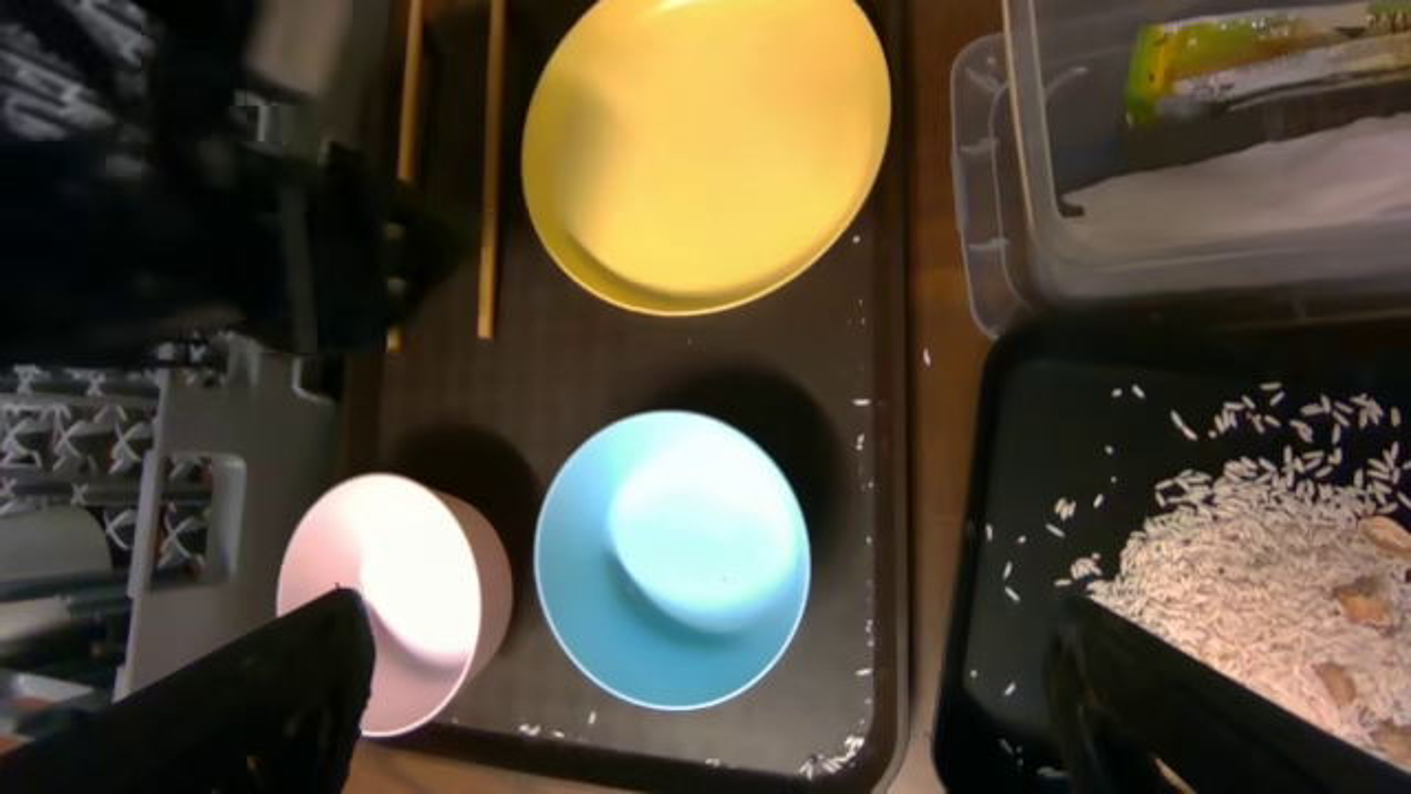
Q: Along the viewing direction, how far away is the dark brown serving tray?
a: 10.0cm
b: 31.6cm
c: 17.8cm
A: b
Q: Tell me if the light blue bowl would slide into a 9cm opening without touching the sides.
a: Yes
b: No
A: b
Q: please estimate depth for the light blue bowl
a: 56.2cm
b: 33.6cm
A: b
